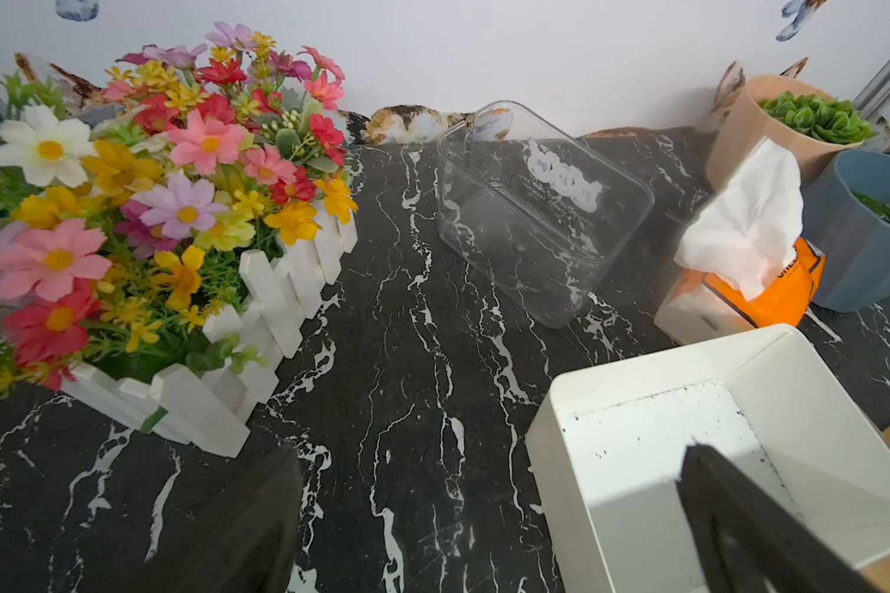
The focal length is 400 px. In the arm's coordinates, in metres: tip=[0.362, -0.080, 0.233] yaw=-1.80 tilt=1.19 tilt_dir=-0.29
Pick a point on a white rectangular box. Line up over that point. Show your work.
White rectangular box: pixel (621, 417)
Going straight down, the gripper lands at: (444, 559)
Gap right in the picture ≈ 0.143 m
Gap up in the picture ≈ 0.093 m
Picture right, in the arm's axes = (cos(yaw), sin(yaw)) = (cos(-1.80), sin(-1.80)) = (-0.227, -0.974)
Picture up, in the arm's axes = (-sin(yaw), cos(yaw)) = (0.974, -0.227)
Move = gap right · picture right + gap up · picture up = 0.143 · (-0.227, -0.974) + 0.093 · (0.974, -0.227) = (0.058, -0.160) m
Target = tip + move = (0.362, -0.080) + (0.058, -0.160) = (0.420, -0.240) m
Length of the move = √(0.058² + (-0.160)²) = 0.170 m
Lined up already (within 0.02 m)? 0.170 ≥ 0.02, so no
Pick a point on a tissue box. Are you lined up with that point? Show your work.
Tissue box: pixel (704, 311)
Going straight down, the gripper lands at: (444, 559)
Gap right in the picture ≈ 0.214 m
Gap up in the picture ≈ 0.165 m
Picture right, in the arm's axes = (cos(yaw), sin(yaw)) = (cos(-1.80), sin(-1.80)) = (-0.227, -0.974)
Picture up, in the arm's axes = (-sin(yaw), cos(yaw)) = (0.974, -0.227)
Move = gap right · picture right + gap up · picture up = 0.214 · (-0.227, -0.974) + 0.165 · (0.974, -0.227) = (0.112, -0.246) m
Target = tip + move = (0.362, -0.080) + (0.112, -0.246) = (0.474, -0.326) m
Length of the move = √(0.112² + (-0.246)²) = 0.270 m
Lined up (within 0.02 m)? 0.270 ≥ 0.02, so no
